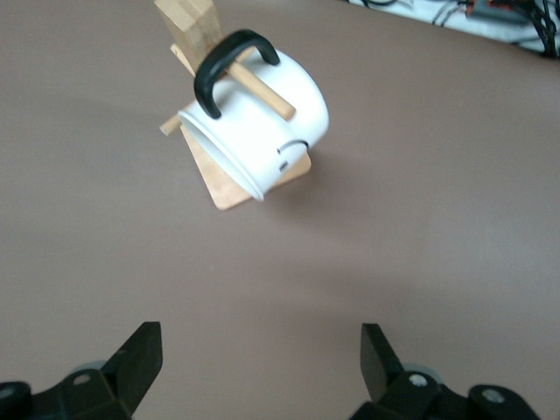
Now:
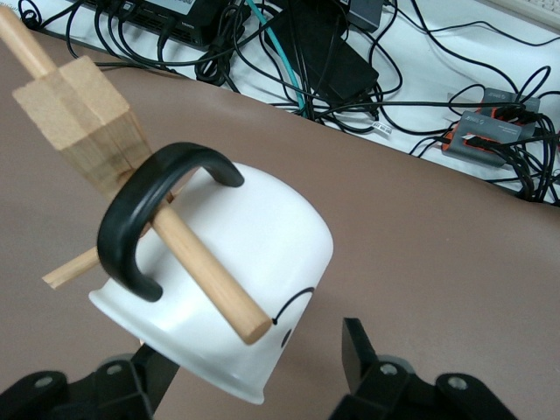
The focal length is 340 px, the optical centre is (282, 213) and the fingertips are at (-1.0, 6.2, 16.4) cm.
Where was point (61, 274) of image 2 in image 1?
[169, 125]
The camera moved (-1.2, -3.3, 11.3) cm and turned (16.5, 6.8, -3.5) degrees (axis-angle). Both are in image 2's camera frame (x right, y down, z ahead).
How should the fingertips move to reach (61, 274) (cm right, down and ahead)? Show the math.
Same point in image 1: (169, 125)
Lens distortion: small
Without the rotation = (169, 125) rotated by (-16.5, -6.8, 3.5) degrees = (130, 215)
Parallax in x = 130 − 61 = 69 px
Pixels from centre = 130 − 282 = -152 px
Depth = (focal length × move right − pixels from centre × move ahead) / parallax = (340 × (-1.2) − (-152) × 11.3) / 69 = (-408 − (-1717.6)) / 69 = 1309.6 / 69 = 19.0 cm
Right of the camera ≈ -12.5 cm
Down from the camera ≈ 3.4 cm
Offset = (right, down, depth) − fingertips = (-12.5, 3.4, 19.0) − (-1.0, 6.2, 16.4) = (-11.5, -2.8, 2.6) cm
Is that point where the fingertips would close? no
